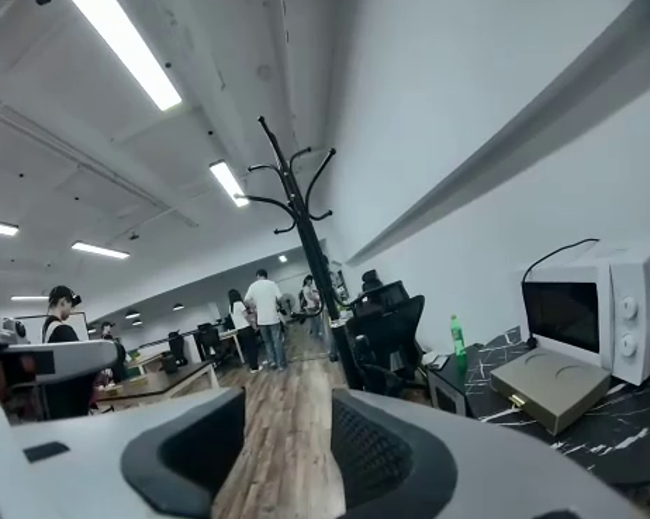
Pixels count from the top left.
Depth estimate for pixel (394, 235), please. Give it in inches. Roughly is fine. 89 inches from the camera.
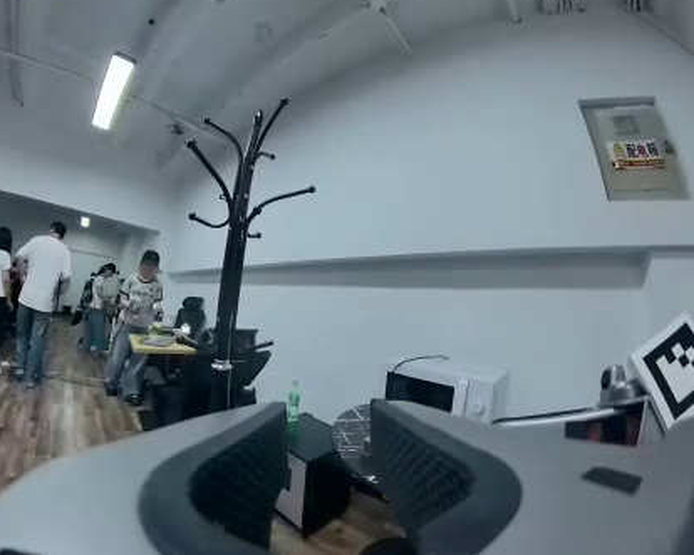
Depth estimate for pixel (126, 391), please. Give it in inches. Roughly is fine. 72 inches from the camera.
